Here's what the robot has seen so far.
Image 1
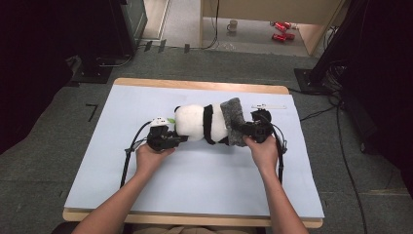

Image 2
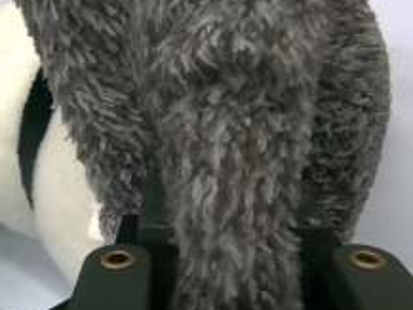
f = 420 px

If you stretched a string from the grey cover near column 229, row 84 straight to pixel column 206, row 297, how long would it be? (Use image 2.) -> Straight-line distance, the grey cover near column 229, row 84 to pixel column 206, row 297: 3.7 cm.
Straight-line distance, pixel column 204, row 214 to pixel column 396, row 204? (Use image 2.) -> Pixel column 204, row 214 and pixel column 396, row 204 are 16.1 cm apart.
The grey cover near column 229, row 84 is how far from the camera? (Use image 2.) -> Along the camera's viewing axis, the grey cover near column 229, row 84 is 7.2 cm out.
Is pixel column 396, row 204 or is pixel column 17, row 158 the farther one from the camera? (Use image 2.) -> As for pixel column 396, row 204 and pixel column 17, row 158, the farther away is pixel column 396, row 204.
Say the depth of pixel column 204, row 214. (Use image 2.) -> Pixel column 204, row 214 has a depth from the camera of 7.2 cm.
